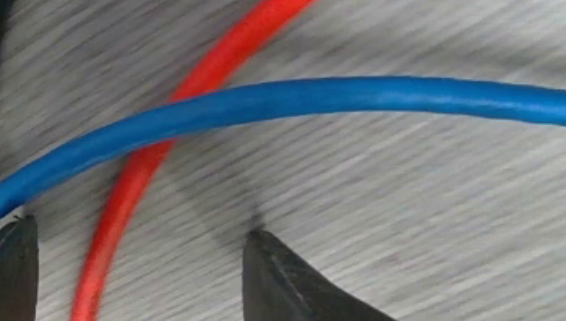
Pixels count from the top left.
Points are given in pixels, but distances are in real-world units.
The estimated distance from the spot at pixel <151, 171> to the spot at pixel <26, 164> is 2.7 centimeters.
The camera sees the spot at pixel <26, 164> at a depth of 13.9 centimeters.
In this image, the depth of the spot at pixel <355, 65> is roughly 13.7 centimeters.
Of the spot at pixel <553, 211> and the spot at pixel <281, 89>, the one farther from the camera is the spot at pixel <553, 211>.
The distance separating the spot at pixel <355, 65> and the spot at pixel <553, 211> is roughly 5.3 centimeters.
